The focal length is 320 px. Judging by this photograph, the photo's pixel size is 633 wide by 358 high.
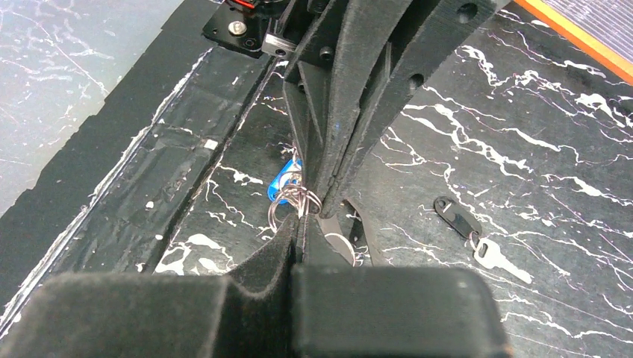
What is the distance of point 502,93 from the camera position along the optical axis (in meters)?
0.366

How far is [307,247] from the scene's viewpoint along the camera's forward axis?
0.328 ft

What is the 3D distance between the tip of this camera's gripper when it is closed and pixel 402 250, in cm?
15.5

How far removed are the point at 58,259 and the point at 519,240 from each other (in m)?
0.383

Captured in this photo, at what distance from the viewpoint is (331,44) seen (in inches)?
6.02

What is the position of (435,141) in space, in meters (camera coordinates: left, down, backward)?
(-0.120, -0.042, -0.327)

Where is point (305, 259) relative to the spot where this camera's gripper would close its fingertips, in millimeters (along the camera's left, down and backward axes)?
(-5, 4, 60)

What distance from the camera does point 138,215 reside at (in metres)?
0.266

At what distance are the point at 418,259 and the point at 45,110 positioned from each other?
36.0cm

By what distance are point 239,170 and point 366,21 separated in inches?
7.74

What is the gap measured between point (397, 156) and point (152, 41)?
28.3cm

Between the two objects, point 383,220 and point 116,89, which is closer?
point 383,220

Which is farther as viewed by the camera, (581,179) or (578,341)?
(581,179)

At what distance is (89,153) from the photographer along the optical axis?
0.918 ft

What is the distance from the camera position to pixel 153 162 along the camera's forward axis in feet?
0.941

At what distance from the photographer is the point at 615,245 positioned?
0.300 meters

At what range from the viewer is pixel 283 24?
168mm

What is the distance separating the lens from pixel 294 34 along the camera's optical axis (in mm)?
174

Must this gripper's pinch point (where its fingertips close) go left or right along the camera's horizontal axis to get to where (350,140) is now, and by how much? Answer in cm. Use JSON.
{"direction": "right", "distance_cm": 2.3}

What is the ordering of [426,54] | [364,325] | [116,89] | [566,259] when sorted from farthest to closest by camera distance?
[116,89], [566,259], [426,54], [364,325]

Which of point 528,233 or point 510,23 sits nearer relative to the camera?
point 528,233

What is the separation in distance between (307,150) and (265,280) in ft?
0.359

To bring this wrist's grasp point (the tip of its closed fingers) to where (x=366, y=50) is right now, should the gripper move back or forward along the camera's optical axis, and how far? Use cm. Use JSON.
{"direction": "back", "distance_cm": 2.0}

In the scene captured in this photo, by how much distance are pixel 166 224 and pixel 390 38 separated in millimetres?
223

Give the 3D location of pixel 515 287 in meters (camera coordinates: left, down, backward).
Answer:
(-0.169, 0.090, -0.273)

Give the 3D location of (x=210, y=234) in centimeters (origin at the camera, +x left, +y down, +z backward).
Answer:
(8.7, 4.3, -26.4)

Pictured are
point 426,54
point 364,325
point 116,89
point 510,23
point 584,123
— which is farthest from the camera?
point 510,23
